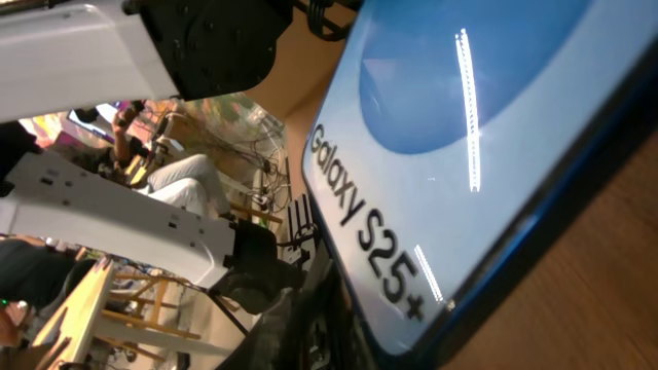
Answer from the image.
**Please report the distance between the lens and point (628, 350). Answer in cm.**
23.4 cm.

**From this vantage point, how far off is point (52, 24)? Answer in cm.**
18.1 cm.

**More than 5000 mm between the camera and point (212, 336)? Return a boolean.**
False

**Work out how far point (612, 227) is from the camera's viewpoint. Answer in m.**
0.273 m.

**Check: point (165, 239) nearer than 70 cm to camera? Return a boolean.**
True

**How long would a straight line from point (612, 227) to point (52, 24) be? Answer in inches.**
16.4 in.

